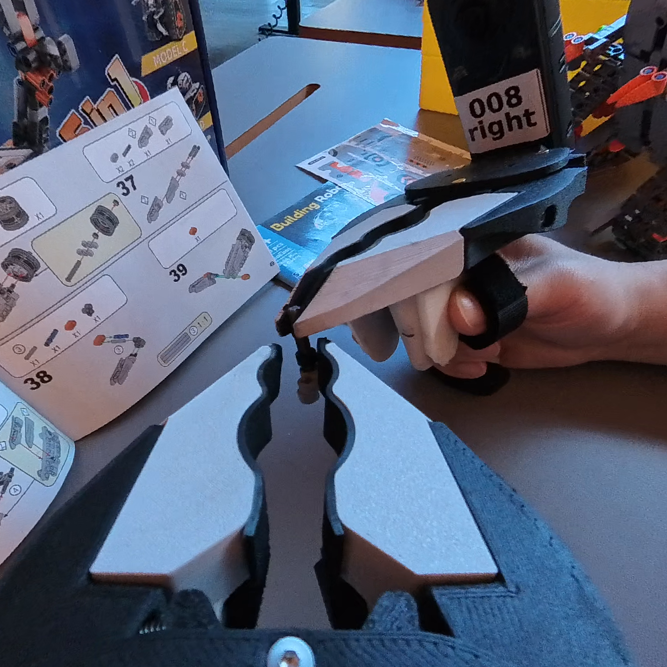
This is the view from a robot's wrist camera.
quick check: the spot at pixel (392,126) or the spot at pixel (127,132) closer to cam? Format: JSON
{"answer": "spot at pixel (127,132)"}
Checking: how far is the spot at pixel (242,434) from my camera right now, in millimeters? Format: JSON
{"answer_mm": 89}
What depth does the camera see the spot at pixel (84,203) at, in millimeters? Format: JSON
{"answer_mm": 207}
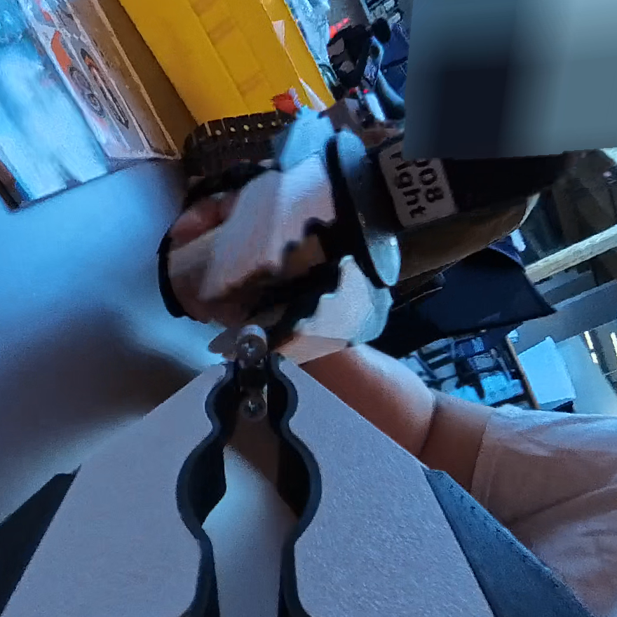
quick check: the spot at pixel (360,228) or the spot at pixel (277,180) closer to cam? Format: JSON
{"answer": "spot at pixel (277,180)"}
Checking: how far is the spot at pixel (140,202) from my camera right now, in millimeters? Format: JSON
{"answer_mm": 391}
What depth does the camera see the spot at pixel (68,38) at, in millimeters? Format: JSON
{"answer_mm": 394}
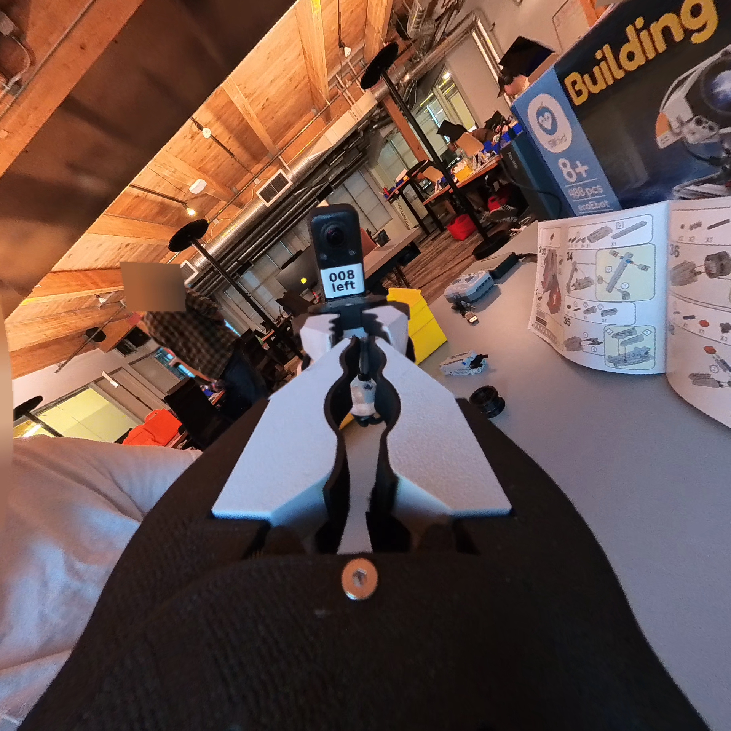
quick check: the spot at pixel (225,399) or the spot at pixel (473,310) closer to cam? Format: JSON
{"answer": "spot at pixel (473,310)"}
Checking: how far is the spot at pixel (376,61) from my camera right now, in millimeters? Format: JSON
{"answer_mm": 2514}
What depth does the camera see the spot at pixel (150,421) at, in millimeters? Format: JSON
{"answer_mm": 2812}
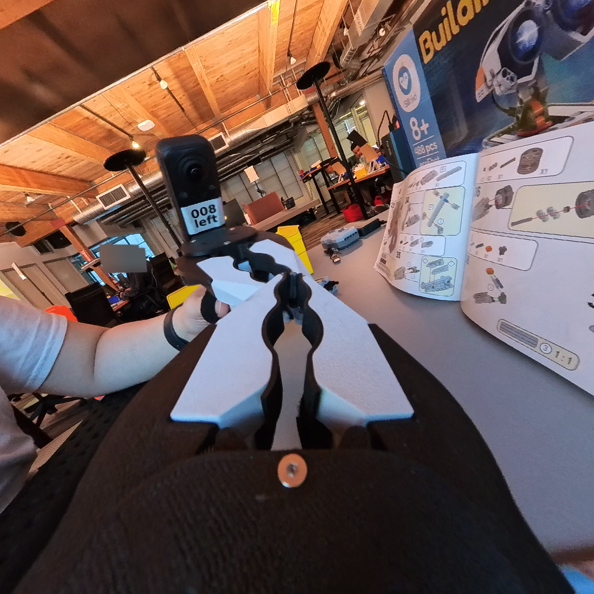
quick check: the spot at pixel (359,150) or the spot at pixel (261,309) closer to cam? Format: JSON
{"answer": "spot at pixel (261,309)"}
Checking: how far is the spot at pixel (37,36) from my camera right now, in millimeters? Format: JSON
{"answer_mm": 2059}
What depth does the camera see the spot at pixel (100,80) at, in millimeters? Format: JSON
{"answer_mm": 2231}
